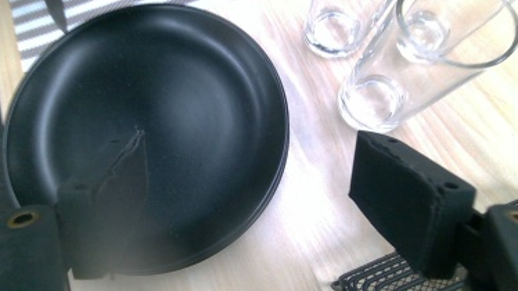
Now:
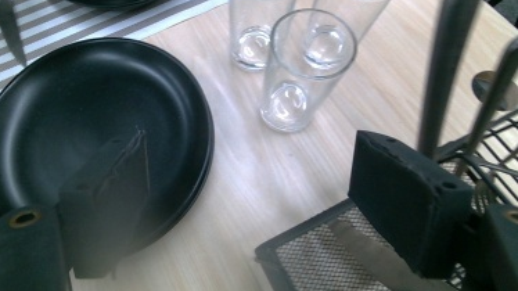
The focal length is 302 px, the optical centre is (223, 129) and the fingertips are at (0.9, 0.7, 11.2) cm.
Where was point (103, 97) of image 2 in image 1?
[155, 74]
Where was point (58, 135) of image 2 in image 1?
[101, 113]
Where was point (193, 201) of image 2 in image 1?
[264, 207]
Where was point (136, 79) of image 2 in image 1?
[196, 55]
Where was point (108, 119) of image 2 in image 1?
[160, 100]
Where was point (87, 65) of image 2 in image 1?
[139, 35]
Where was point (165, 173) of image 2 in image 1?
[226, 169]
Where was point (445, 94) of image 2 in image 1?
out of view
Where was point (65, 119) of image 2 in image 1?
[110, 96]
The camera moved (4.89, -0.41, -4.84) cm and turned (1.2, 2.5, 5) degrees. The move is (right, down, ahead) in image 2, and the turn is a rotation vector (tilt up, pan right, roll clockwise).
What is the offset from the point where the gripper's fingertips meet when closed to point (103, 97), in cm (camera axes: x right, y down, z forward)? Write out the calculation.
In image 1: (155, 74)
Lens distortion: small
With the camera's turn undone = (155, 74) rotated by (-1.2, -2.5, -5) degrees = (137, 87)
Shift in x = 137 - 103 = 34 px
Pixels from centre = 137 - 223 = -86 px
Depth = (focal length * move right - pixels from centre * move ahead) / shift = (302 * 4.89 - (-86) * (-4.84)) / 34 = (1476.78 - 416.24) / 34 = 1060.54 / 34 = 31.2 cm
Right of the camera = (x - centre x) * depth / focal length = (103 - 223) * 31.2 / 302 = -12.4 cm
Down from the camera = (y - centre y) * depth / focal length = (97 - 129) * 31.2 / 302 = -3.3 cm
Offset = (right, down, depth) - fingertips = (-12.4, -3.3, 31.2) - (0.9, 0.7, 11.2) = (-13.3, -4.0, 20.0) cm
Is that point where the fingertips would close? no
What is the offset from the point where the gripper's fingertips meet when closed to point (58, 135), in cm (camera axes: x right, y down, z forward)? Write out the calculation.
In image 1: (101, 113)
Lens distortion: small
With the camera's turn undone = (101, 113) rotated by (-1.2, -2.5, -5) degrees = (85, 131)
Shift in x = 85 - 58 = 27 px
Pixels from centre = 85 - 223 = -138 px
Depth = (focal length * move right - pixels from centre * move ahead) / shift = (302 * 4.89 - (-138) * (-4.84)) / 27 = (1476.78 - 667.92) / 27 = 808.86 / 27 = 30.0 cm
Right of the camera ~ -16.5 cm
Down from the camera ~ 0.6 cm
Offset = (right, down, depth) - fingertips = (-16.5, 0.6, 30.0) - (0.9, 0.7, 11.2) = (-17.4, -0.1, 18.8) cm
Is that point where the fingertips would close? no
